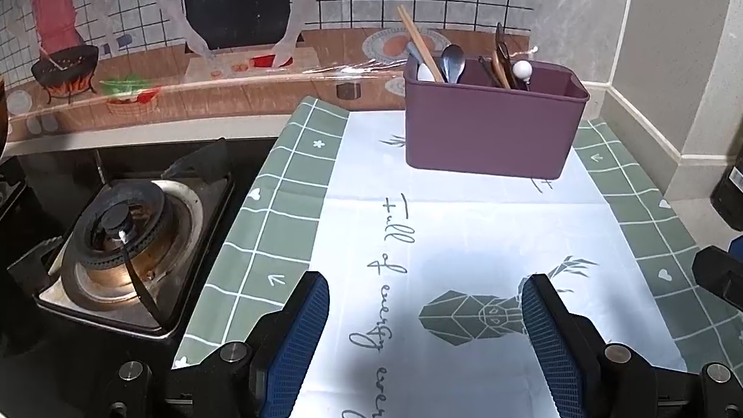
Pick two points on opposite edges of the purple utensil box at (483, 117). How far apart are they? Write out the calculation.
Actual size ~ 18.0 cm
Edge pixels: (405, 114), (579, 122)
Size in pixels = sqrt((579 - 405)**2 + (122 - 114)**2) = 174 px
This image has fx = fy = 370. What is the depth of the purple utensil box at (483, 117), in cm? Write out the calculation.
Distance = focal length * actual size / size in pixels = 370 * 18.0 / 174 = 38.3 cm
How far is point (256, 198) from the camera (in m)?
0.33
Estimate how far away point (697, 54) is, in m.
0.32
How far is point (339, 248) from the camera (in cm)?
31.1
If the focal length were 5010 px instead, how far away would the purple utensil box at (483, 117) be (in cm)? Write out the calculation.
Distance = focal length * actual size / size in pixels = 5010 * 18.0 / 174 = 518.3 cm
